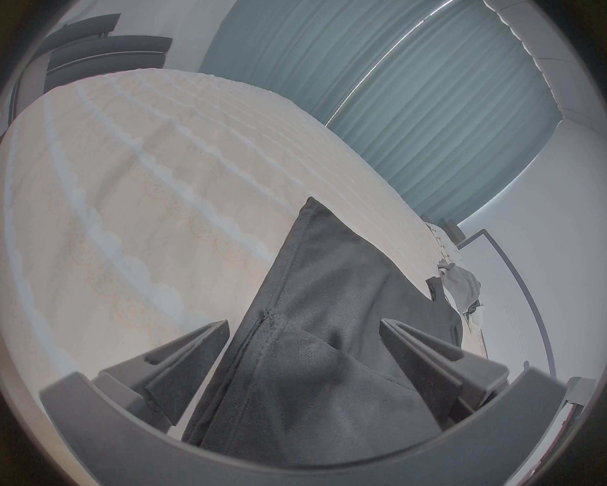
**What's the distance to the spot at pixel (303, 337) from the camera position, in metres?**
0.111 m

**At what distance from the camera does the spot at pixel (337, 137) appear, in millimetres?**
997 mm

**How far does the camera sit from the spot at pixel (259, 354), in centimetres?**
9.1 cm

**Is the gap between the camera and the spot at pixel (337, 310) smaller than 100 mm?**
No

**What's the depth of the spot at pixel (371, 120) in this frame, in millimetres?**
1154 mm

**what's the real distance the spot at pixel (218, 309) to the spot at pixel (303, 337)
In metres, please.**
0.063 m

